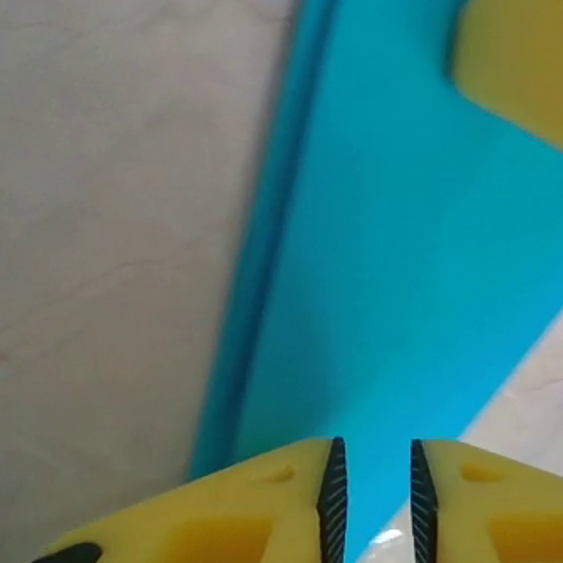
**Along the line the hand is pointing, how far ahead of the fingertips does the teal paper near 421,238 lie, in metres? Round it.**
The teal paper near 421,238: 0.03 metres.

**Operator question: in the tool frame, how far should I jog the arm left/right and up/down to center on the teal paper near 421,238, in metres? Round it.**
Move the gripper 0.01 metres right and 0.02 metres up.

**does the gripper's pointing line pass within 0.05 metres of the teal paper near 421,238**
yep

